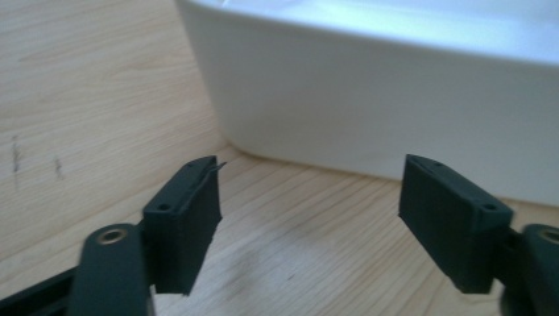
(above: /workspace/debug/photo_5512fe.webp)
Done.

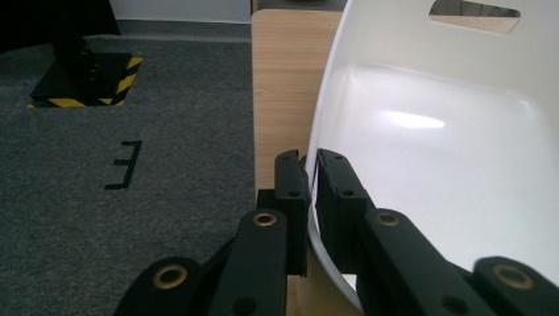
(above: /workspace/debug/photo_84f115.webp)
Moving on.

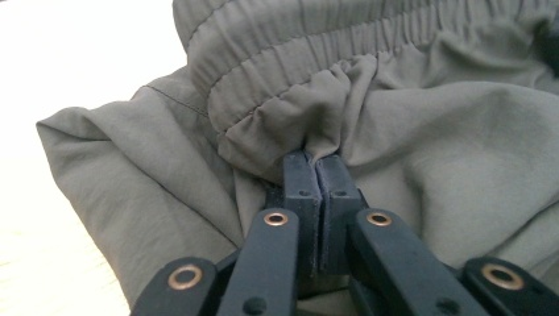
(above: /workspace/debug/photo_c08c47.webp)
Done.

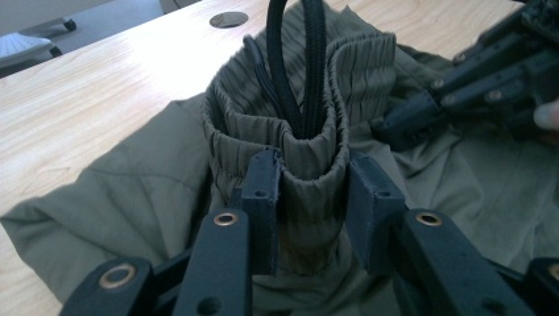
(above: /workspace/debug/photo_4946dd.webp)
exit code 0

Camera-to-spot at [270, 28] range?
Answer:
113 mm.
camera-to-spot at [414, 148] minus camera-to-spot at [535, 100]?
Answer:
45 mm.
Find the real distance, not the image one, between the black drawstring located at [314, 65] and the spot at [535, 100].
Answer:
129 mm.
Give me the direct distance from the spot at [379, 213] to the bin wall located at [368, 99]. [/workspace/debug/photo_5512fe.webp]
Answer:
65 mm.
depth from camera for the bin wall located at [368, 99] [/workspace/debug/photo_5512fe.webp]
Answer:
122 mm.
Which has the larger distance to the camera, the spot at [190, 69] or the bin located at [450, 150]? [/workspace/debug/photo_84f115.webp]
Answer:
The spot at [190, 69].
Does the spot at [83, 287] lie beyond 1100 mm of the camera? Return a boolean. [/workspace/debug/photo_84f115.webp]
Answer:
False
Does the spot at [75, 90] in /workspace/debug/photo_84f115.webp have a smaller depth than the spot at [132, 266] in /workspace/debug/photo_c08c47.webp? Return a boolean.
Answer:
False
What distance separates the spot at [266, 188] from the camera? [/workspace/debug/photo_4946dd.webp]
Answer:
80 mm.
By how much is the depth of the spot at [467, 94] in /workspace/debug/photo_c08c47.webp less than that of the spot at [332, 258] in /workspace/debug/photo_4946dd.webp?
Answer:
25 mm.
